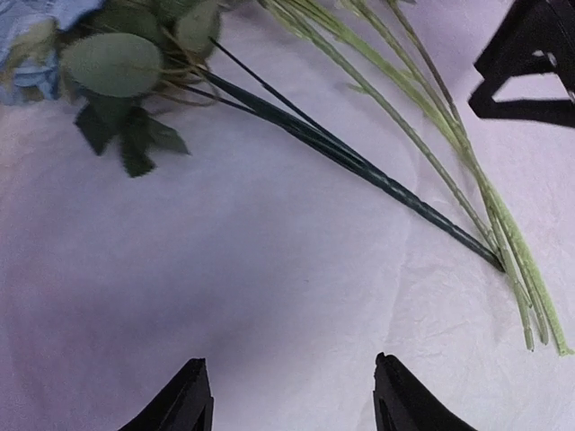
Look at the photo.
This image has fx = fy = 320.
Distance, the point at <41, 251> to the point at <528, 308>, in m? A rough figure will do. Estimated: 0.32 meters.
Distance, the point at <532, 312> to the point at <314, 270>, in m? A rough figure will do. Estimated: 0.16 meters.
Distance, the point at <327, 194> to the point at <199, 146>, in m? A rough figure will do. Estimated: 0.08 meters.
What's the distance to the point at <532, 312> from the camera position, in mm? Close to 169 millimeters.
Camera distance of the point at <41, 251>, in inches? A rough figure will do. The depth is 6 inches.
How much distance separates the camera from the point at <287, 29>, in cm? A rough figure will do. Looks like 21 centimeters.
